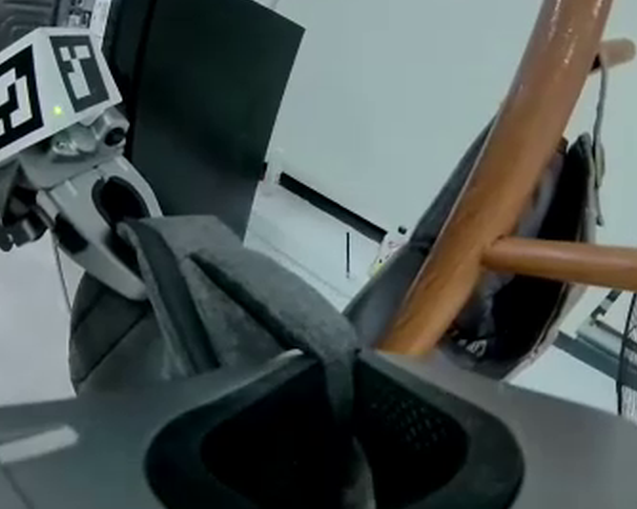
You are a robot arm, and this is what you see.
Can you tell how far the spot at (409, 149) is from the camera? -> Roughly 37.7 in from the viewpoint.
Give me the depth of the spot at (355, 121). -> Approximately 40.2 in.
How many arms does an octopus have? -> Eight arms
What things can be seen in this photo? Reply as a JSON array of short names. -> ["grey fabric bag", "wooden stand with pegs", "dark bag hanging on the stand", "robot gripper", "white device with black-and-white markers", "black panel", "pale wall"]
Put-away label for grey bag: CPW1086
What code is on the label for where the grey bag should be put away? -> The code for putting away the grey bag is CPW1086.
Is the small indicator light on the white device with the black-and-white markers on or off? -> On, glowing green
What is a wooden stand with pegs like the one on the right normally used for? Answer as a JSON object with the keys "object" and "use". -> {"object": "wooden stand with pegs", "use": "hanging up bags, coats and hats"}
